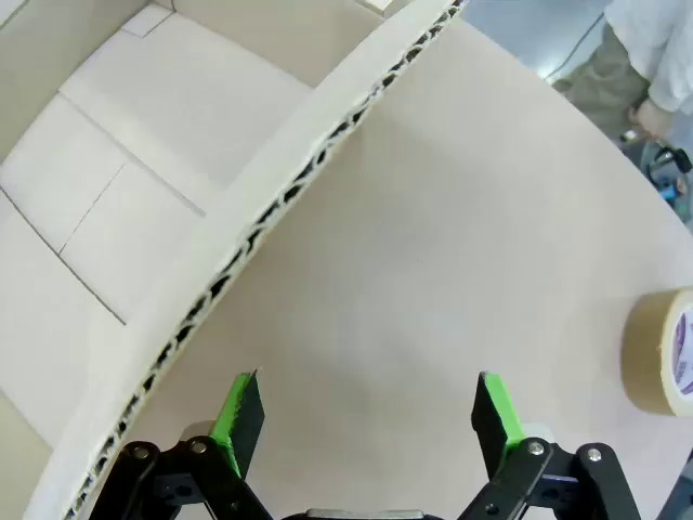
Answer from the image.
The tape roll at (663, 351) — depth in inches? Digits only.
8.9
What is the depth value of pixel (295, 356) in inches? Digits only.
9.7
Please give distance of pixel (584, 49) from the tape roll at (663, 351). I need it in inches. Digits only.
75.2
